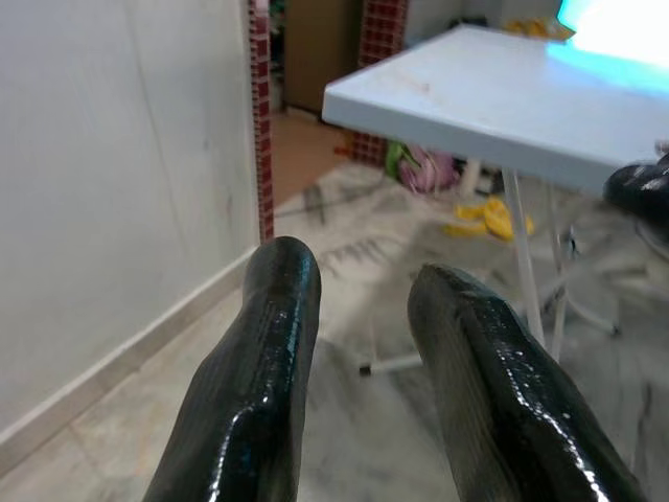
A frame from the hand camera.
How far into the scene is the surface at (x=245, y=220), counting from the camera? around 1.245 m
Determine whether the surface at (x=318, y=284) or the surface at (x=368, y=74) is closer to the camera. the surface at (x=318, y=284)
Roughly how far is the surface at (x=245, y=220) from the surface at (x=368, y=74) in the actual scene? around 0.682 m
As seen in the photo, which lies farther from the camera: the surface at (x=269, y=208) or the surface at (x=250, y=279)? the surface at (x=269, y=208)
Tell me how far into the scene the surface at (x=526, y=129) sits, measured from the camera. around 0.532 m
Find the depth of the surface at (x=506, y=116). around 0.568 m
